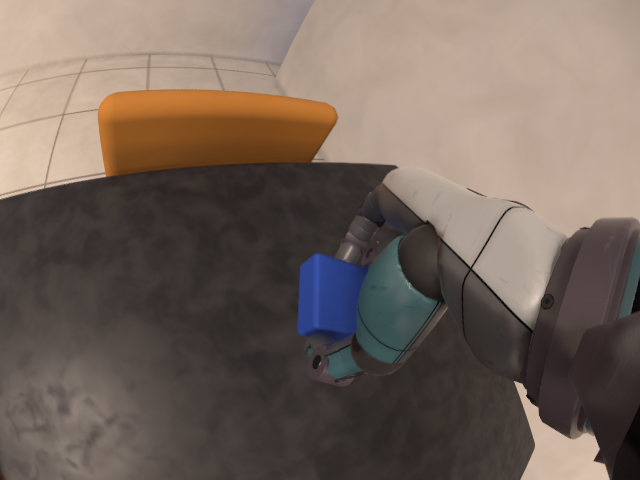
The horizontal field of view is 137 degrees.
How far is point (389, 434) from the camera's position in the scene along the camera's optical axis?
0.952ft

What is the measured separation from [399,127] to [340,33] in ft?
2.876

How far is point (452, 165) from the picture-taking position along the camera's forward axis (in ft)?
3.683

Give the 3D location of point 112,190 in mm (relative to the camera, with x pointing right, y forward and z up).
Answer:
(-283, 286, 68)

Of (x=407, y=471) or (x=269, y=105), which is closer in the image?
(x=407, y=471)

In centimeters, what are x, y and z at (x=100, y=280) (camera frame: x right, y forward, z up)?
(-24.8, 23.0, -4.6)

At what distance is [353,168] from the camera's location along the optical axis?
0.559 metres

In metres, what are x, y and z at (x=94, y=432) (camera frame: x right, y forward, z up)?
(-0.223, 0.148, -0.190)

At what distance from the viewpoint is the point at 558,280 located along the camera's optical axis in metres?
0.047

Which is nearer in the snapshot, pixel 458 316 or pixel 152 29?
pixel 458 316

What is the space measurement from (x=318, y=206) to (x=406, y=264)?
361 millimetres

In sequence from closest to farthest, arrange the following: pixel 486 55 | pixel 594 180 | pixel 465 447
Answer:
pixel 465 447 < pixel 594 180 < pixel 486 55

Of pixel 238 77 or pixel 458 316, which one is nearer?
pixel 458 316

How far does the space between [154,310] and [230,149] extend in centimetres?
30.0

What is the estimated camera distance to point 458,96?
1.007m

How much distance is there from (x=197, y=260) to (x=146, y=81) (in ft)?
6.603

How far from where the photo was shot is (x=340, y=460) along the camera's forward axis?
0.810 ft

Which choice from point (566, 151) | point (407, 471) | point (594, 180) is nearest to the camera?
point (407, 471)

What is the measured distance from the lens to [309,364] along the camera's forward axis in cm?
15.9

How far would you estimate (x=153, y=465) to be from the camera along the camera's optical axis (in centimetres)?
16.1

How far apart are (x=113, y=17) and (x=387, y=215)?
2.608 metres

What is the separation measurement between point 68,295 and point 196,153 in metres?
0.297

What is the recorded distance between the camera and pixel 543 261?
5.4 centimetres
